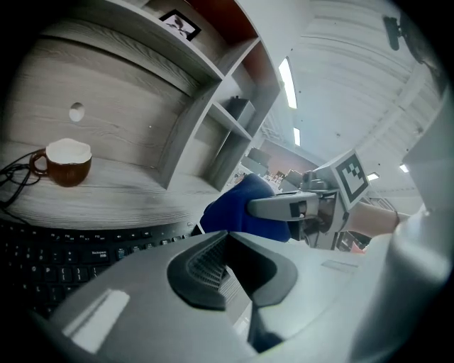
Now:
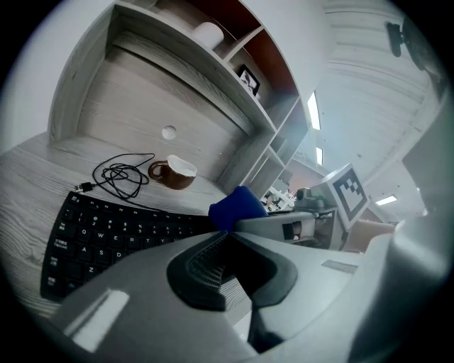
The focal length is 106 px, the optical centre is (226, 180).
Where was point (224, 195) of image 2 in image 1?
[158, 186]
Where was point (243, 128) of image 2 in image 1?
[180, 87]
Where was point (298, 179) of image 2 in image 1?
[276, 161]
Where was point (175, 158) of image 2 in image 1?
[71, 142]
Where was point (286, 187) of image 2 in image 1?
[265, 170]
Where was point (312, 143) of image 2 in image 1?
[289, 123]
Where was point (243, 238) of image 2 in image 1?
on the gripper
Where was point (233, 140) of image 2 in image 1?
[168, 106]
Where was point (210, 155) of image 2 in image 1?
[135, 131]
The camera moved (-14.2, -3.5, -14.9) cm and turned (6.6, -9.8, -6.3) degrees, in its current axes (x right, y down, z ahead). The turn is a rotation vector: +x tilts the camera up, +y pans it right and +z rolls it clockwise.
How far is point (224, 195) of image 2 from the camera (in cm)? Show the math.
In image 1: (158, 186)
Lens distortion: too large to triangulate
Depth ≈ 45.9 cm
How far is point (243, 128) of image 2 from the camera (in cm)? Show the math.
In image 1: (180, 87)
Lens distortion: too large to triangulate
Depth ≈ 44.6 cm
